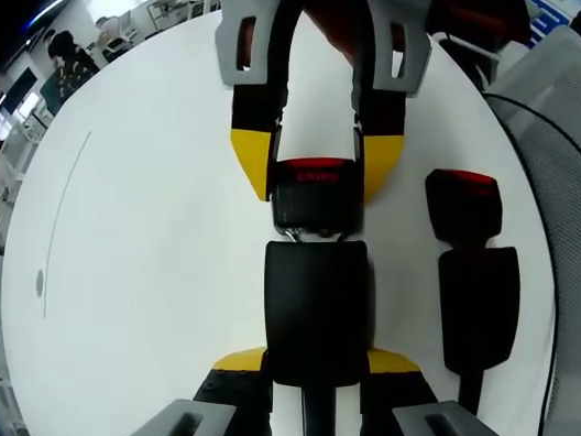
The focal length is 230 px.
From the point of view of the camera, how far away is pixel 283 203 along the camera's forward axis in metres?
0.13

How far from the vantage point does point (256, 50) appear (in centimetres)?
8.5

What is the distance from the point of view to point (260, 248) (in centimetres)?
14.7

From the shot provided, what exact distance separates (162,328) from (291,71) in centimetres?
26.0

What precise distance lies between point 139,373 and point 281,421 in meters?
0.12

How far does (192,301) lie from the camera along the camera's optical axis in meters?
0.14

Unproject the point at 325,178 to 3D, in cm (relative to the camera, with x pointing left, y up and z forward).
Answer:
(-1.9, 2.2, 13.0)

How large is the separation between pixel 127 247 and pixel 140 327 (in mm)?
67

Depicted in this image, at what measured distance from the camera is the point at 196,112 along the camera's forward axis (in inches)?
8.05

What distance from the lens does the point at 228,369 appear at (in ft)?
0.25

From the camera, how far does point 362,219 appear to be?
146 millimetres

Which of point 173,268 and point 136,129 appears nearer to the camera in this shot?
point 173,268

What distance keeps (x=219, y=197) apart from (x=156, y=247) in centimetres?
6.3

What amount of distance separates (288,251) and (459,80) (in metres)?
0.29

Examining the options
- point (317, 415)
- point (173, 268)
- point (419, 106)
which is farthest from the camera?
point (419, 106)

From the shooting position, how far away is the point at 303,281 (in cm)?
10.3

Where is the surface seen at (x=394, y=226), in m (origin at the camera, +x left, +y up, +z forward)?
(-0.068, -0.005, 0.141)

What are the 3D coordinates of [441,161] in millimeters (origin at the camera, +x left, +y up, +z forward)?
(-120, 48, 155)

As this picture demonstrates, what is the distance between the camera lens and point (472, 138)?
160 mm

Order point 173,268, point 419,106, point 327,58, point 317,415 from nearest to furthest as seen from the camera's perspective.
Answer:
point 317,415, point 173,268, point 419,106, point 327,58

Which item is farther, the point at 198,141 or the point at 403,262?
the point at 198,141

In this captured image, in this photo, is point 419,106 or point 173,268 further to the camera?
point 419,106

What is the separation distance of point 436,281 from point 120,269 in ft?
0.79
